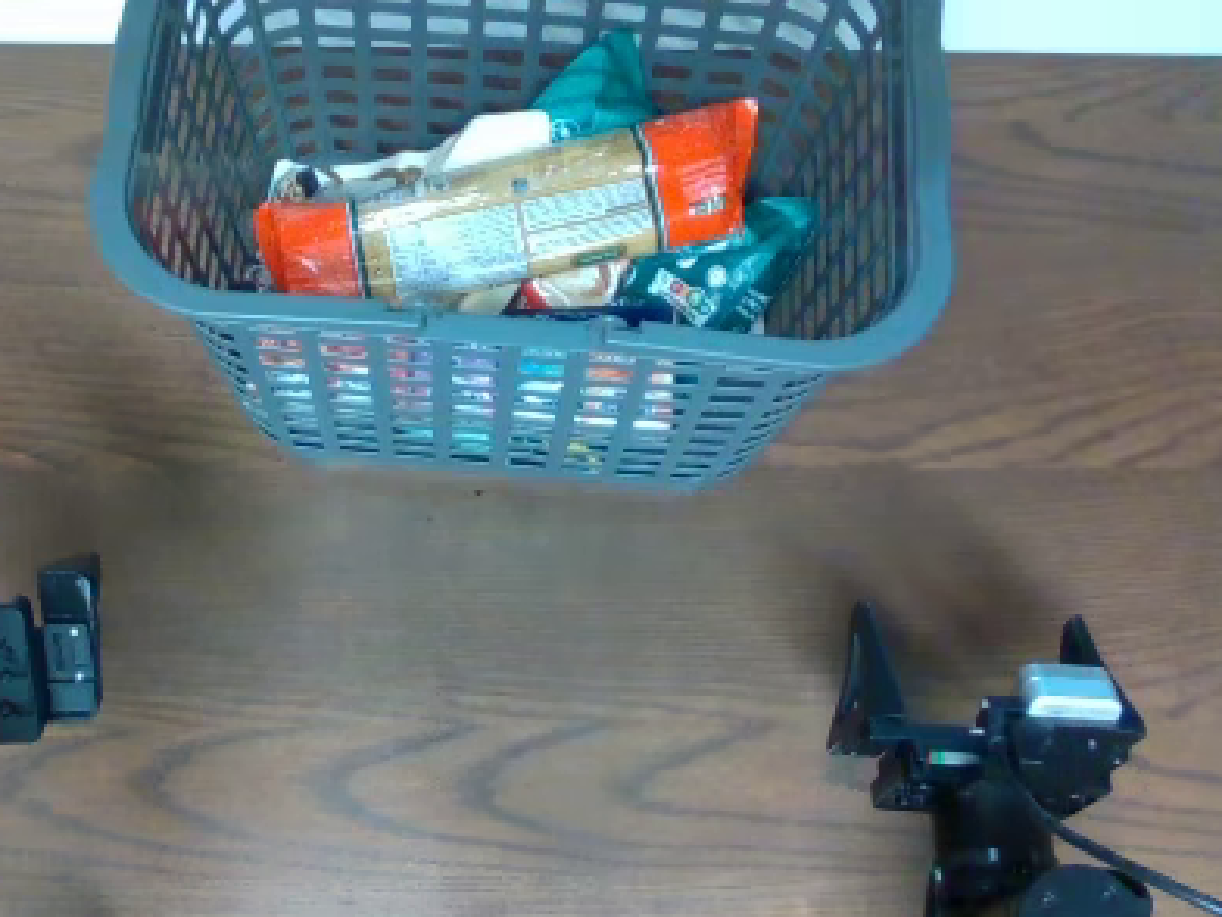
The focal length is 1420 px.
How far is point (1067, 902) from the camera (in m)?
0.603
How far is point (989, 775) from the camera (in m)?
0.694
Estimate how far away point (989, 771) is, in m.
0.694
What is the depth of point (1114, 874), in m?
0.607
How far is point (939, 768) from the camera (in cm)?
69.5
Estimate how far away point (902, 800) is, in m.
0.736
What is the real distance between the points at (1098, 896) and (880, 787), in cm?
14.4
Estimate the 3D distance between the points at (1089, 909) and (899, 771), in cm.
12.2
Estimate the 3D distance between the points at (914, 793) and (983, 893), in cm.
6.1
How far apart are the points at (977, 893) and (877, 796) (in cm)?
7.4
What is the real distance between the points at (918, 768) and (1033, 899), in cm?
10.2
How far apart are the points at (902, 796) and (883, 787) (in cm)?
1.1
